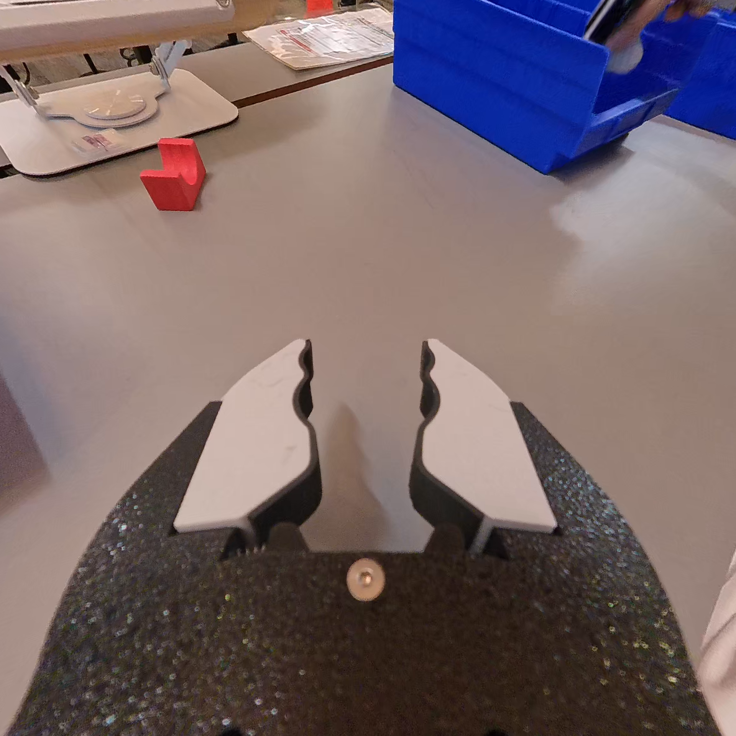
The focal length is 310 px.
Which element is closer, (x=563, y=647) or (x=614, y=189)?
(x=563, y=647)

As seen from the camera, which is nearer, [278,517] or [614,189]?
[278,517]

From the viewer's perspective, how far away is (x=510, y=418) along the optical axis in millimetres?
85

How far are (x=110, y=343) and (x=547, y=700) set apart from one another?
265 millimetres

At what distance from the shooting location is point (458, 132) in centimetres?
37.8

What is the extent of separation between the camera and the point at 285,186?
1.001 feet

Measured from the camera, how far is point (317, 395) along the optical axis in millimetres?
199

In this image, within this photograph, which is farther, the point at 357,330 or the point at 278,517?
the point at 357,330

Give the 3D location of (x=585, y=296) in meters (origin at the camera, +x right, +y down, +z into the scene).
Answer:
(0.179, -0.059, 0.254)

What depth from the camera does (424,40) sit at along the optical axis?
362 millimetres

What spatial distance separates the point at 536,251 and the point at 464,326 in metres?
0.118

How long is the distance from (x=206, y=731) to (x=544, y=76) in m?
0.442

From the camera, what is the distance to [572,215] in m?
0.308

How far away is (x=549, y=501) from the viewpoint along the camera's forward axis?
0.212ft

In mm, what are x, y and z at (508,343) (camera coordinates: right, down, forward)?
(103, -18, 227)

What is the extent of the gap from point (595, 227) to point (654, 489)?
24.7 centimetres

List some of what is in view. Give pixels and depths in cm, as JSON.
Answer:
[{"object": "red notched block", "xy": [173, 177], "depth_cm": 25.1}, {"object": "grey table", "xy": [398, 247], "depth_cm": 27.2}, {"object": "blue bin", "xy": [498, 79], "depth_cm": 32.1}, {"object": "plastic-covered paper sheet", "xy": [326, 36], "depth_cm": 50.7}]

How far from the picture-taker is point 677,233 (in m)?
0.303
